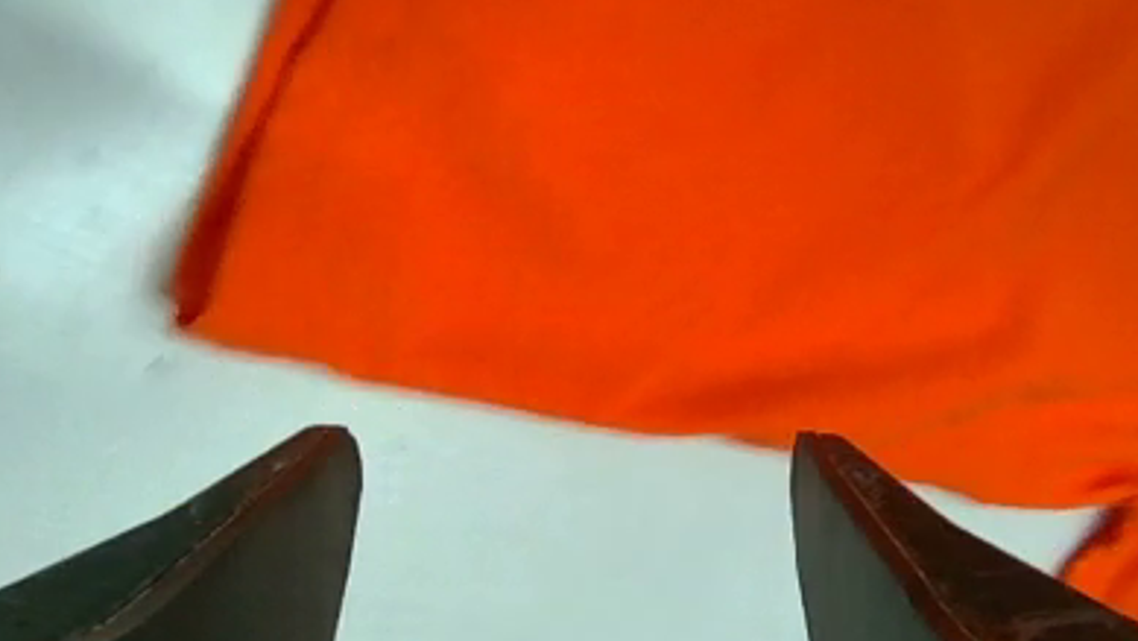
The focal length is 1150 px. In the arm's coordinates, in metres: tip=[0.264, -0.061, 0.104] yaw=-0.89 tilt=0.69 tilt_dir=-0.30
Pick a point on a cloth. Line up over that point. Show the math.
Cloth: at (987, 45)
Spot straight below the gripper: (323, 225)
Offset right in the image ≈ 0.169 m
Offset up in the image ≈ 0.009 m
Image right, in the arm's axes = (cos(yaw), sin(yaw)) = (cos(-0.89), sin(-0.89)) = (0.629, -0.777)
Image up, in the arm's axes = (-sin(yaw), cos(yaw)) = (0.777, 0.629)
Move = offset right × image right + offset up × image up = 0.169 × (0.629, -0.777) + 0.009 × (0.777, 0.629) = (0.113, -0.126) m
Goal = tip + move = (0.264, -0.061) + (0.113, -0.126) = (0.377, -0.187) m
Distance to move = √(0.113² + (-0.126)²) = 0.169 m
Lined up before the move (within 0.02 m)? 0.169 ≥ 0.02, so no
